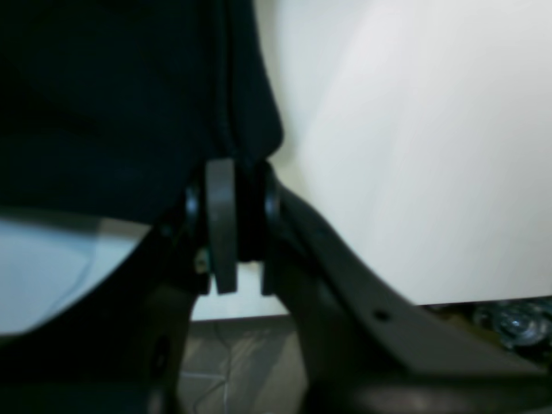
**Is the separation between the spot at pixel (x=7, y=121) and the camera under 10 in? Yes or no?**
yes

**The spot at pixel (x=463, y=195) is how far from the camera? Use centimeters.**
Close to 27.4 cm.

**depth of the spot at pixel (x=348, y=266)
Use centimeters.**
The camera is 7.2 cm from the spot at pixel (x=348, y=266).

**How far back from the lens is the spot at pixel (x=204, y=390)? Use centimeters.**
Depth: 101.9 cm.

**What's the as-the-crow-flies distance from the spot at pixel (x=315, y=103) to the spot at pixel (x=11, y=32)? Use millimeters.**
Looks like 149 mm.

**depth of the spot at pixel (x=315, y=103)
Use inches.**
Approximately 7.6 in.

